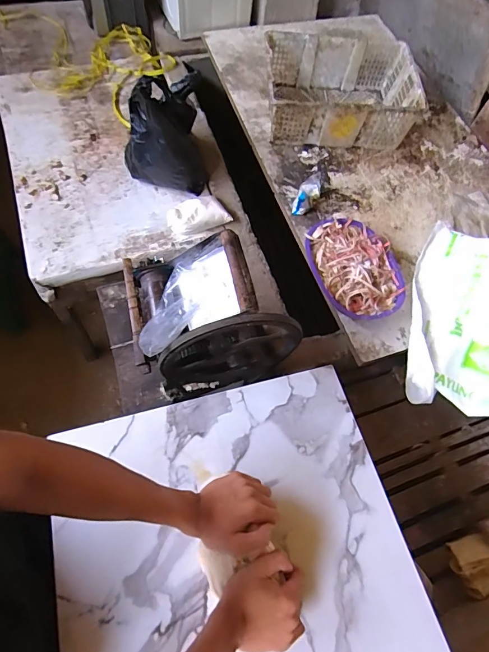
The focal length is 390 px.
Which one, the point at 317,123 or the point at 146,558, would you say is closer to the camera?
the point at 146,558

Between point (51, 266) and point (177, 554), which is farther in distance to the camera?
point (51, 266)

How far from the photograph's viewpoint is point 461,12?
4.444 feet

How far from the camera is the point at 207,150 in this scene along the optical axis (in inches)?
47.34

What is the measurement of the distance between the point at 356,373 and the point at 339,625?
681 mm

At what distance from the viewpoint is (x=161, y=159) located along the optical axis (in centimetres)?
105.3

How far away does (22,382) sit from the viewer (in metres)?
1.44

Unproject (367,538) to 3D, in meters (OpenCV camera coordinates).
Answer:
(0.188, 0.325, 0.594)

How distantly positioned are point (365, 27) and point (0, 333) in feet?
6.30

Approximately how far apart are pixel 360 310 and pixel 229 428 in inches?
19.15

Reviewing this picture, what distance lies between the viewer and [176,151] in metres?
1.06

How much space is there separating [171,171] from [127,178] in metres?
0.17

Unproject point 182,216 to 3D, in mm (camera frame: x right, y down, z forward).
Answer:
(-170, -299, 1067)

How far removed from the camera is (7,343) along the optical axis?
1392 millimetres

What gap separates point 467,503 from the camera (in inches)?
39.62

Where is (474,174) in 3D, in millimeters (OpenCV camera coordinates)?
(760, -499, 1285)

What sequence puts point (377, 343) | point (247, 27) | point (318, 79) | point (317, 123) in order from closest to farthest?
point (377, 343) → point (317, 123) → point (318, 79) → point (247, 27)

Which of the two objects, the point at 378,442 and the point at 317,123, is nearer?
the point at 378,442

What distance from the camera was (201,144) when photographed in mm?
1206

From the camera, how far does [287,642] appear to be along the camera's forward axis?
1.548 feet

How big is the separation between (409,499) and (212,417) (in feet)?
2.14

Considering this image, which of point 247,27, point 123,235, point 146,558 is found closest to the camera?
point 146,558

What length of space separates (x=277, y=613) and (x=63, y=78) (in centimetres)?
163.7
